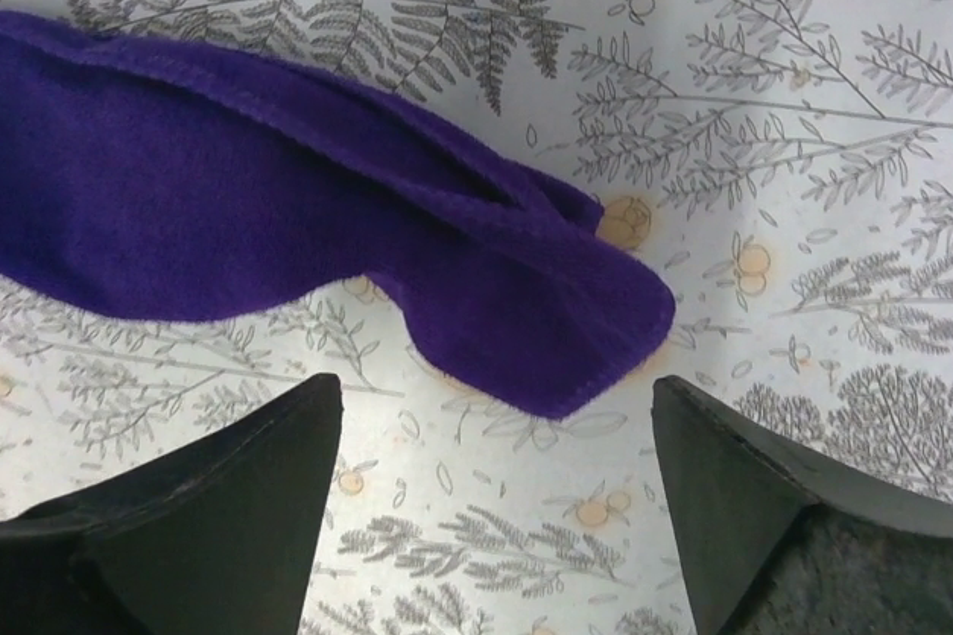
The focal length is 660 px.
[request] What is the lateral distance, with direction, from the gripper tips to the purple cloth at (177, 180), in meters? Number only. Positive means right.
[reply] -0.088
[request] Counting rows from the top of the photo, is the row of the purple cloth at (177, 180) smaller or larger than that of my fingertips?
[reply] smaller
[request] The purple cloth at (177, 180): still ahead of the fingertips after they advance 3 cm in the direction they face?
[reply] yes
